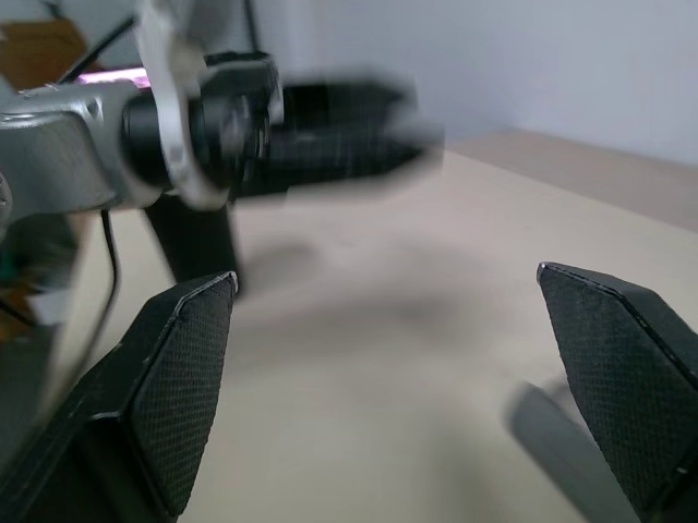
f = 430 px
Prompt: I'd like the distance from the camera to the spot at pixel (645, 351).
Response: 66 millimetres

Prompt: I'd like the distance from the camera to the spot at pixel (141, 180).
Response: 219 millimetres

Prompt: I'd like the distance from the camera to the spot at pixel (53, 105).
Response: 200 millimetres

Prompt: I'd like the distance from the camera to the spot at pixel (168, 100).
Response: 188 millimetres

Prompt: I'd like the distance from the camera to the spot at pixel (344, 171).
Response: 185 millimetres

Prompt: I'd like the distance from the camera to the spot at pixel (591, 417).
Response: 80 millimetres

